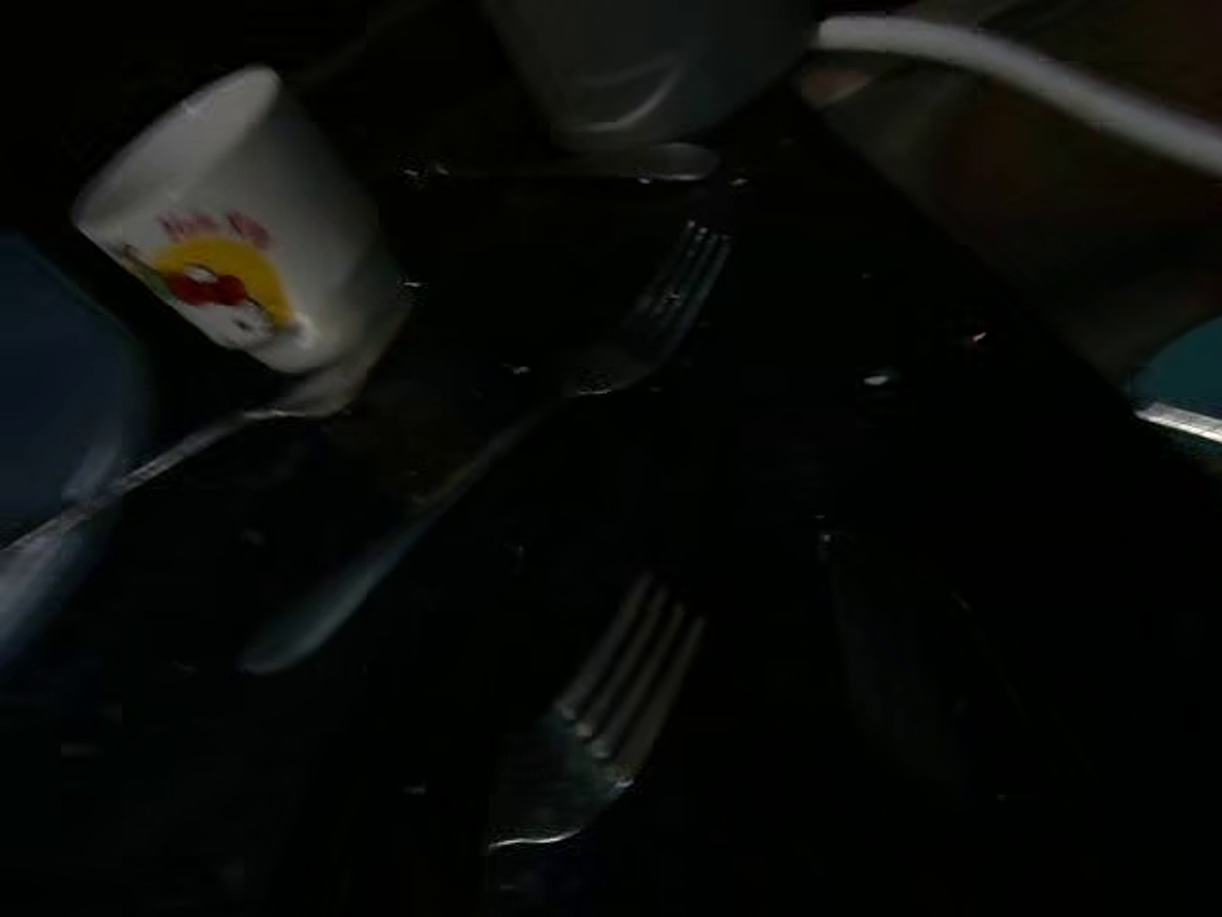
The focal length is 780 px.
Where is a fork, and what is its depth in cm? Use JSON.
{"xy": [583, 753], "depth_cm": 15.7}
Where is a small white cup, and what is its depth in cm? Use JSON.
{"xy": [231, 209], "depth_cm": 24.4}
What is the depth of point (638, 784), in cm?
14.9
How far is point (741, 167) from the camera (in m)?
0.256
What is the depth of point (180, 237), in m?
0.244
